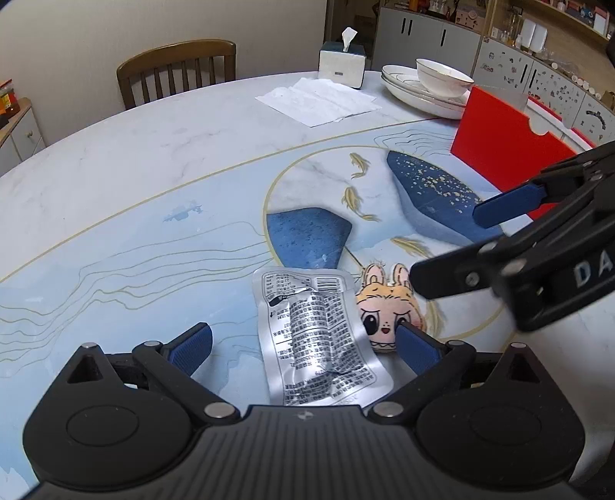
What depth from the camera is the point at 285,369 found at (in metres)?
0.151

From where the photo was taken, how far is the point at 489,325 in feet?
0.613

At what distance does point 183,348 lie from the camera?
110 millimetres

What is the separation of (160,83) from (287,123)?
88.0cm

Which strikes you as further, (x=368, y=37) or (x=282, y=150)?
(x=368, y=37)

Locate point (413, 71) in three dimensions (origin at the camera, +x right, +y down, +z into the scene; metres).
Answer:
(0.231, -0.394, 0.491)

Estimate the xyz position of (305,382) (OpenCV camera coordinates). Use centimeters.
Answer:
(0.0, 6.8, 14.6)

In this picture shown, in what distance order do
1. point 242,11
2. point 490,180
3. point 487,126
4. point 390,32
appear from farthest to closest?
point 390,32 > point 242,11 > point 490,180 > point 487,126

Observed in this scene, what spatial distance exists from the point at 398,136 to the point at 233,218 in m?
0.268

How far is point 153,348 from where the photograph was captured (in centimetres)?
9.1

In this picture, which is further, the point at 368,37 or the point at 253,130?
the point at 368,37

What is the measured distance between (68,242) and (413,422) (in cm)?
30.4

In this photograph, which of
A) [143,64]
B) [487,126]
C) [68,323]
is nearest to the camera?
[68,323]

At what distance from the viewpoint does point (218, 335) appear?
0.174 m

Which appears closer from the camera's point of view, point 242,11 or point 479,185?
point 479,185

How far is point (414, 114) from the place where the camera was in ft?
1.436

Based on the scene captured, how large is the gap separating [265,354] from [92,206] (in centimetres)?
24.7

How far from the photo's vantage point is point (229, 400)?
0.148 meters

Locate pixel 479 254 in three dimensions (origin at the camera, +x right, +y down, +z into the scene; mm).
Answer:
(66, -1, 95)

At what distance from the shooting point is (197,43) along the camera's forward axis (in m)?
0.791

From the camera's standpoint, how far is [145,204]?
0.810 feet

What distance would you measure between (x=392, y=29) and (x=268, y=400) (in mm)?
2768

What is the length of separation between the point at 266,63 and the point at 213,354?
1299mm
